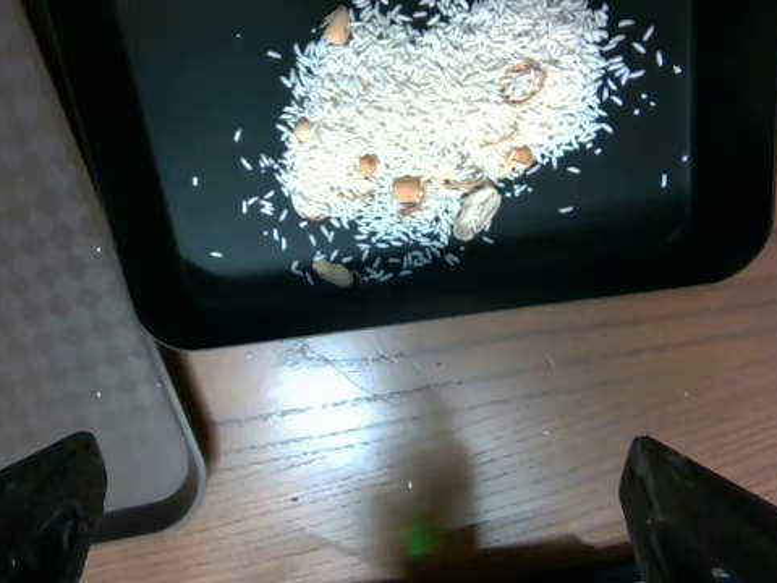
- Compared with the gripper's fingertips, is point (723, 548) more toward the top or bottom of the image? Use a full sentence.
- Point (723, 548) is nearer the bottom of the image than the gripper's fingertips.
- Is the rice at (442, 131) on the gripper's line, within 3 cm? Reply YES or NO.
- NO.
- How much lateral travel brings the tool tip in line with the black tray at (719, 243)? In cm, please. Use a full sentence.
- Measured sideways from the fingers, the position of the black tray at (719, 243) is 15.9 cm to the right.
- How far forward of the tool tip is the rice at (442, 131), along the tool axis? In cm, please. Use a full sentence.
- Moving straight along its axis, the tool tip reaches the level of the rice at (442, 131) after 17.5 cm.
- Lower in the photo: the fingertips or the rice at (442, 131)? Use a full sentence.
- The fingertips are lower in the photo.
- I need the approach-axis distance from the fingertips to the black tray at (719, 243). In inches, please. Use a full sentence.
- In the pointing direction, the distance still to close between the jaws and the black tray at (719, 243) is 5.7 in.
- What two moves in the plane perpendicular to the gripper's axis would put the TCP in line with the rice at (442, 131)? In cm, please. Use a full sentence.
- In gripper coordinates, pointing the fingers straight at the rice at (442, 131) calls for a shift of 3.8 cm to the right and 3.7 cm up.
